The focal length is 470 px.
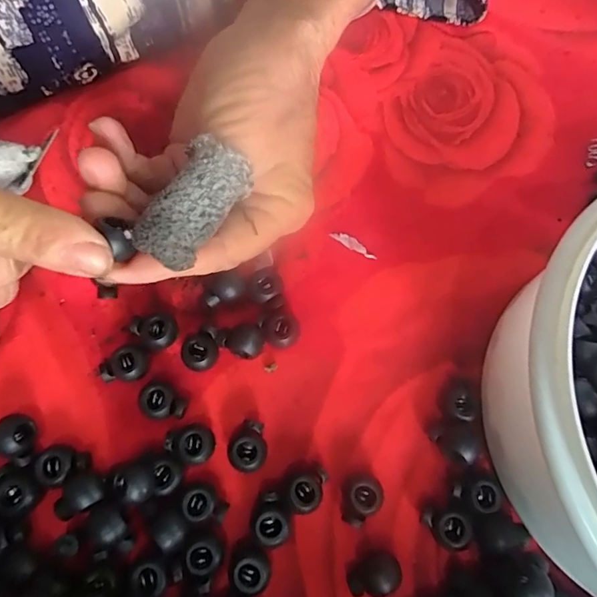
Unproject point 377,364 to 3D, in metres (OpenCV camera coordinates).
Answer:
(0.034, 0.029, 0.210)

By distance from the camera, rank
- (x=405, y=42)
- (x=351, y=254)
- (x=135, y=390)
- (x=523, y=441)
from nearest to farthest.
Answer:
(x=523, y=441) < (x=135, y=390) < (x=351, y=254) < (x=405, y=42)

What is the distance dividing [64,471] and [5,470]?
2.4 cm

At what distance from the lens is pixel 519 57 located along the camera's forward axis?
258 mm

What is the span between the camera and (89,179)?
161 millimetres

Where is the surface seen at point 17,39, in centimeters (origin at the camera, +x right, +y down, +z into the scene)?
(-11.6, -10.7, 18.8)

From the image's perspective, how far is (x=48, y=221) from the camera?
0.456 feet

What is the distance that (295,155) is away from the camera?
185 millimetres

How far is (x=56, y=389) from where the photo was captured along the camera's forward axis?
192 millimetres

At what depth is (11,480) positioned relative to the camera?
0.171 meters

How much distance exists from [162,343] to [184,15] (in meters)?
0.156

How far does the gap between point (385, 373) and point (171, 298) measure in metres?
0.101

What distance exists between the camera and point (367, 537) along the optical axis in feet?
0.615

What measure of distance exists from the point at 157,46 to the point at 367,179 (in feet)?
0.405

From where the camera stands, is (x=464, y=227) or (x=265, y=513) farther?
(x=464, y=227)

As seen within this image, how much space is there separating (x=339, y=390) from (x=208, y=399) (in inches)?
2.20

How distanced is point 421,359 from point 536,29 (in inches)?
7.89

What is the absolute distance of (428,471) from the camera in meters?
0.197

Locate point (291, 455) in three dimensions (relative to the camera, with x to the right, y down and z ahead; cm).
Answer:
(-0.3, 6.5, 19.6)

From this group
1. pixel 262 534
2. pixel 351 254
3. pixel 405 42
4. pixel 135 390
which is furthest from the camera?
pixel 405 42

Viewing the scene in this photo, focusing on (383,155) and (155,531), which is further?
(383,155)

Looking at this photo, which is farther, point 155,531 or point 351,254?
point 351,254

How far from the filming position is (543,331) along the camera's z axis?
0.461 feet
